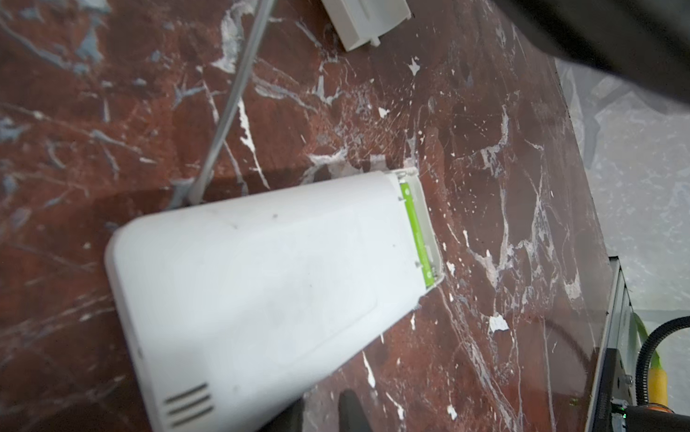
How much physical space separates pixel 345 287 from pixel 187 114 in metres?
0.067

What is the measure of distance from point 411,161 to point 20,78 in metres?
0.150

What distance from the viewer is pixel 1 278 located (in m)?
0.057

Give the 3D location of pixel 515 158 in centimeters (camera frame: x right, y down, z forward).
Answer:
(14.7, -4.6, 28.8)

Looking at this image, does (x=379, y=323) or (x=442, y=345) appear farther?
(x=442, y=345)

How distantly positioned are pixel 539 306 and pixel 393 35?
0.223 m

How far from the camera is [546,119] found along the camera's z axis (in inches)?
15.23

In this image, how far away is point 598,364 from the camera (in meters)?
0.354

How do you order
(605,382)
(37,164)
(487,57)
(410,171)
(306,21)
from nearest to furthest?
(37,164), (306,21), (410,171), (487,57), (605,382)

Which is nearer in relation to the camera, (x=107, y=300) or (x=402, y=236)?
(x=107, y=300)

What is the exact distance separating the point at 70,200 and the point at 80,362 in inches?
1.34

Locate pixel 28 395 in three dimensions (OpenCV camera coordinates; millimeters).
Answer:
(-64, 34, 57)

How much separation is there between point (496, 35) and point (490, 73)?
2.28 inches

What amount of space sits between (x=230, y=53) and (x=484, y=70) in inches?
9.23

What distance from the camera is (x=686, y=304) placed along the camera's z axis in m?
0.512

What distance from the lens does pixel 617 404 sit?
314mm

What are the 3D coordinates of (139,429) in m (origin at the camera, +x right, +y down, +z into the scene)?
(-0.048, 0.047, 0.068)

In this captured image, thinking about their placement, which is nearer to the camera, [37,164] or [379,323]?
[37,164]

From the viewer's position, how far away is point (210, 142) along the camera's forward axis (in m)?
0.094

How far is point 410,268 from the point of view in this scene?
122 mm

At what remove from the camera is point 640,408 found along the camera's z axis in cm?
30.7

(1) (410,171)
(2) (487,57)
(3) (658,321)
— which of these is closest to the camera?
(1) (410,171)

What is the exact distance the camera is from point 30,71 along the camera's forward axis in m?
0.067
